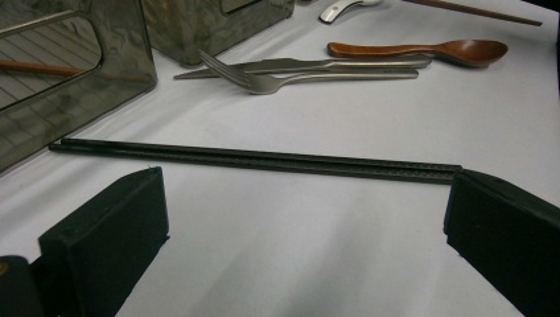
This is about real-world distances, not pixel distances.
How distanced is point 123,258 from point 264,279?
0.258ft

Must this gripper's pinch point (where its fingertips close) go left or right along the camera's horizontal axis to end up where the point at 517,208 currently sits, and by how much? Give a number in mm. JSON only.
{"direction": "right", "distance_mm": 44}

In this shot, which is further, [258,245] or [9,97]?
[9,97]

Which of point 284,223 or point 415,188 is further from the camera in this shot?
point 415,188

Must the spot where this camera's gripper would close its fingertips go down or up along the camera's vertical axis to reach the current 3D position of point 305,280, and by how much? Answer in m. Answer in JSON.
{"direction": "down", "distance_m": 0.049}

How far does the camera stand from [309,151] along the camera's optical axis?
0.183m

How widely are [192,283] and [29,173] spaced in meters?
0.105

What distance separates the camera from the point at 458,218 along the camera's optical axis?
0.079 m

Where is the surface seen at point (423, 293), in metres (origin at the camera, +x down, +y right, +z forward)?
(0.064, 0.068, 0.135)

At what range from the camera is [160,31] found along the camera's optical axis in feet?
0.689

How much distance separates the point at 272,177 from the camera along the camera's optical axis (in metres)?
0.166

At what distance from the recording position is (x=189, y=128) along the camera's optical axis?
18.1cm

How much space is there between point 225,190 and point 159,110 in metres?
0.077

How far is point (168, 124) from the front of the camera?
18.1 centimetres

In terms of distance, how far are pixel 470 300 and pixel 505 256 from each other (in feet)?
0.299

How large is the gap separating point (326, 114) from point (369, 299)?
0.408 ft

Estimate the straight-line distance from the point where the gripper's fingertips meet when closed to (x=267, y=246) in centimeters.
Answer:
4.7

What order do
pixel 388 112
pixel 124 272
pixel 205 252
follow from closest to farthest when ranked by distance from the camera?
pixel 124 272
pixel 205 252
pixel 388 112

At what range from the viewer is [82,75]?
152 mm

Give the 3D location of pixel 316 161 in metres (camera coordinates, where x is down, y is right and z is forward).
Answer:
(0.002, 0.022, 0.175)

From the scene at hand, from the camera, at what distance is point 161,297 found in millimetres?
120

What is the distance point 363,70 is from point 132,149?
189mm

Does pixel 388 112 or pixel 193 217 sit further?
pixel 388 112

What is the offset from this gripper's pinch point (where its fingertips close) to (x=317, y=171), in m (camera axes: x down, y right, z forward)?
(0.000, 0.013, 0.058)

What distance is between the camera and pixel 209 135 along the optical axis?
181 mm

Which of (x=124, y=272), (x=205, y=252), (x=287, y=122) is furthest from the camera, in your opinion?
(x=287, y=122)

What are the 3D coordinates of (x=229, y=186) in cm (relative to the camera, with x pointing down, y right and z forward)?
(1.6, -2.8, 15.9)
